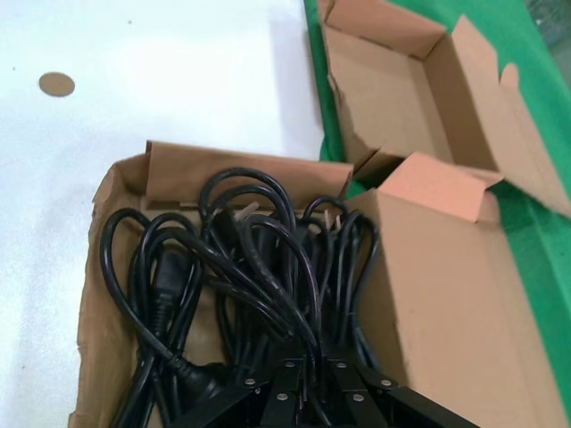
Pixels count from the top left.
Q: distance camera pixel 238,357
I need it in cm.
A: 25.0
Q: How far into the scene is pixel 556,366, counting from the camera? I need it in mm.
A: 374
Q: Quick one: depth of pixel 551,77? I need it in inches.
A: 26.8
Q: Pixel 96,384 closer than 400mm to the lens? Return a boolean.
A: true
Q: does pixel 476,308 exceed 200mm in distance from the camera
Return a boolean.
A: true
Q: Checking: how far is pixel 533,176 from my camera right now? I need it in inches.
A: 19.8
